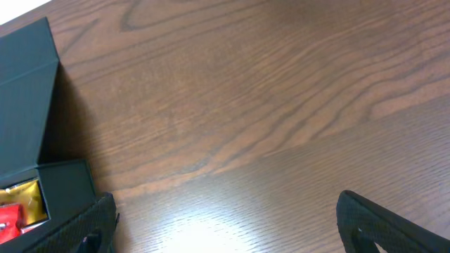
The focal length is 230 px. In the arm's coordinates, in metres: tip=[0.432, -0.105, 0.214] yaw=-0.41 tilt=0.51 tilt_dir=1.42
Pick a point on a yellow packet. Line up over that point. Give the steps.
Yellow packet: at (22, 194)
Spot straight below the gripper: (246, 160)
Error right in the image ~ -0.330 m
Error up in the image ~ -0.054 m
Image right, in the arm's axes = (cos(yaw), sin(yaw)) = (cos(-0.41), sin(-0.41)) = (0.917, -0.399)
Image up, in the arm's axes = (-sin(yaw), cos(yaw)) = (0.399, 0.917)
Move = error right * image right + error up * image up = -0.330 * (0.917, -0.399) + (-0.054) * (0.399, 0.917) = (-0.324, 0.082) m
New position = tip + move = (0.432, -0.105) + (-0.324, 0.082) = (0.108, -0.023) m
Distance to move = sqrt((-0.324)**2 + 0.082**2) = 0.334 m
Lined up before the move (within 0.02 m)? 0.334 >= 0.02, so no
